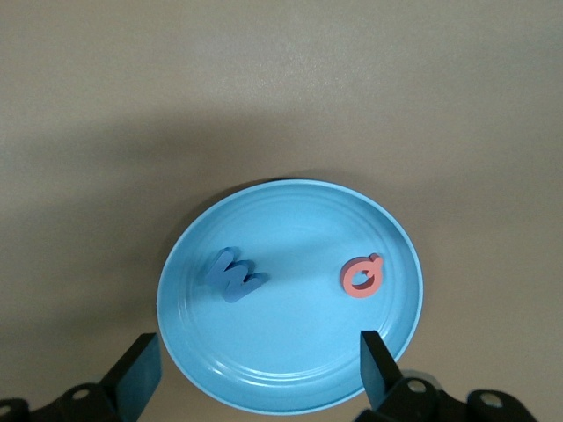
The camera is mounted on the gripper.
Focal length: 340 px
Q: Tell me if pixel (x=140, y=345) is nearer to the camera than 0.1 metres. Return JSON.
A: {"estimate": false}
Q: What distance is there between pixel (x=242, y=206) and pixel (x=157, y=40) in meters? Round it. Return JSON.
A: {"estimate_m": 0.12}
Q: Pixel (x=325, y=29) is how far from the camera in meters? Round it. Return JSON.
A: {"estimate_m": 0.22}
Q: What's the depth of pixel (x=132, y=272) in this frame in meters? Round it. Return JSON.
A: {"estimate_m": 0.26}
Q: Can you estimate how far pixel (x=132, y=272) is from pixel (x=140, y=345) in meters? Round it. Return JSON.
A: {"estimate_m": 0.14}
